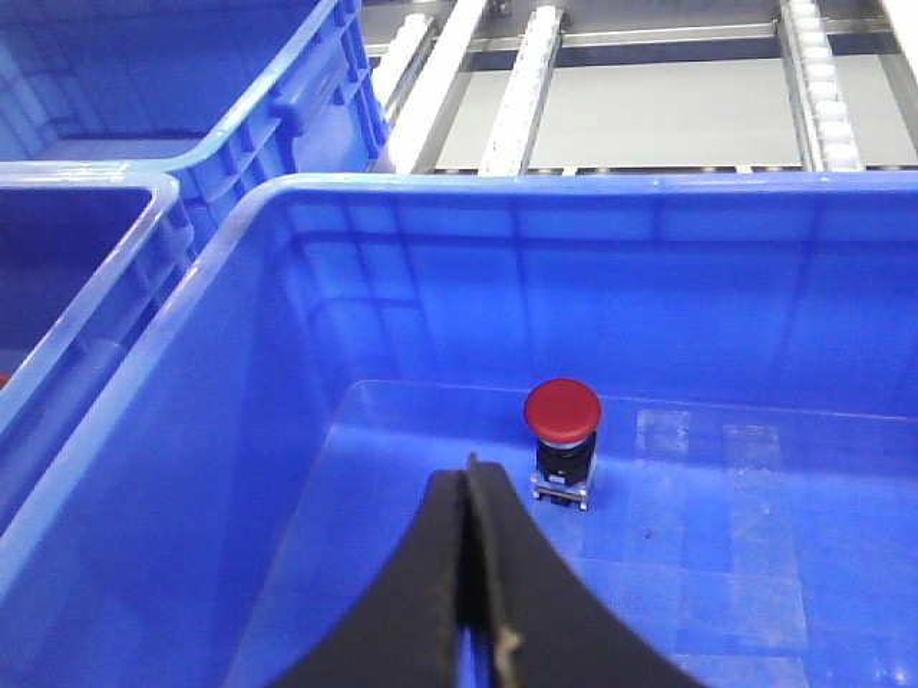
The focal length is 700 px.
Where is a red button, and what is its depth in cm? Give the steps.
Position in the image: (562, 409)
Opposite edges: (524, 410), (600, 410)
Size in the image = 600 − 524 = 76 px
Physical size ≈ 3.8 cm
Depth = focal length × physical size / size in the image = 700 × 3.8 / 76 = 35.0 cm
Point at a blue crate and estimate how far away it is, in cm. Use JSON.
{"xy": [362, 330], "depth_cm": 44.0}
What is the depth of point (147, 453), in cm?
28.7
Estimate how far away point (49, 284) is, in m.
0.470
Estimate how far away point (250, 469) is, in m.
0.364
